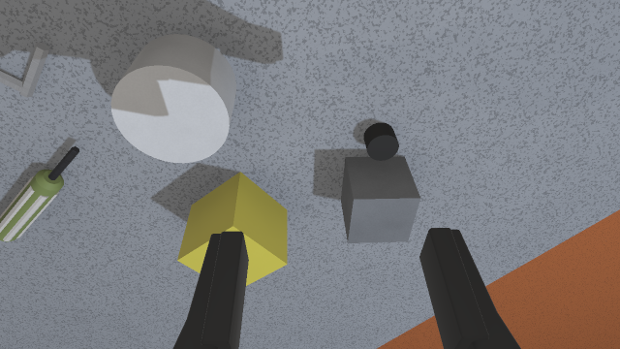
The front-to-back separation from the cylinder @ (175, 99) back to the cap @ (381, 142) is 5.1 cm.
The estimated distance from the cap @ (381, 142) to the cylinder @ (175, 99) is 11.7 cm.
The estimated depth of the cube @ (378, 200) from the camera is 22.2 cm.
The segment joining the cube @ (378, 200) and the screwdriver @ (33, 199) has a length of 21.4 cm.
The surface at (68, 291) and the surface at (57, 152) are 15.9 cm apart.
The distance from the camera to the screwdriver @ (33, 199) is 23.9 cm.
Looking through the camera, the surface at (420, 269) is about 33.8 cm away.
